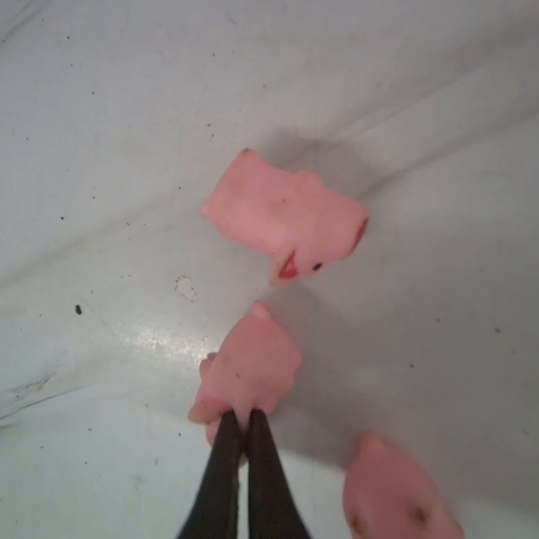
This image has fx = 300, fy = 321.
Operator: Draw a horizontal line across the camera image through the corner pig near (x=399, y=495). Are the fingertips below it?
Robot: no
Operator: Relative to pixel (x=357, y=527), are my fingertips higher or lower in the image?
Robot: higher
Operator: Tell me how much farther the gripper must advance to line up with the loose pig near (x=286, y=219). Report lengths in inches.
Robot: 0.5
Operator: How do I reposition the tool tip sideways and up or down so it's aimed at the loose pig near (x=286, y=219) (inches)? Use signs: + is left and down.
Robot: [-0.5, -2.3]
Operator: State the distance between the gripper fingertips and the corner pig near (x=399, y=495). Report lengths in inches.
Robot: 2.0
